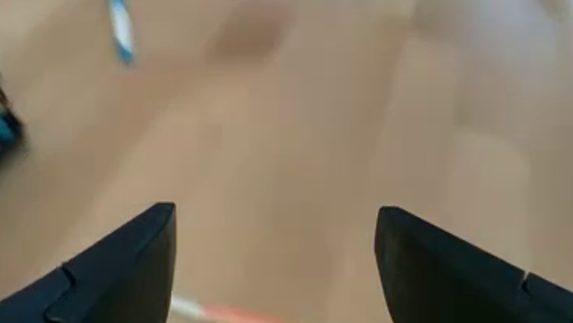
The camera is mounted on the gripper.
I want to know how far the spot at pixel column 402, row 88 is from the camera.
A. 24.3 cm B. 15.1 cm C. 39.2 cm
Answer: C
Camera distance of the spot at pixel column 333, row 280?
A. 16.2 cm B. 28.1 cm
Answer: B
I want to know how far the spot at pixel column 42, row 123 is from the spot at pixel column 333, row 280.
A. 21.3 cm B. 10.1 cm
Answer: A
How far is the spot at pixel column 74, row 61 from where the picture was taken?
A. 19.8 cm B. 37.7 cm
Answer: B
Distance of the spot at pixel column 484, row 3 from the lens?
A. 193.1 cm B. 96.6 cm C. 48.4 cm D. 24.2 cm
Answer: C
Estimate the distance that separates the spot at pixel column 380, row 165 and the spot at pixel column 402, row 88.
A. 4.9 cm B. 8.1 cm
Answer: B
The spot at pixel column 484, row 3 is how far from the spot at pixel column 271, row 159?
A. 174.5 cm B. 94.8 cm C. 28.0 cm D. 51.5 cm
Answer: C
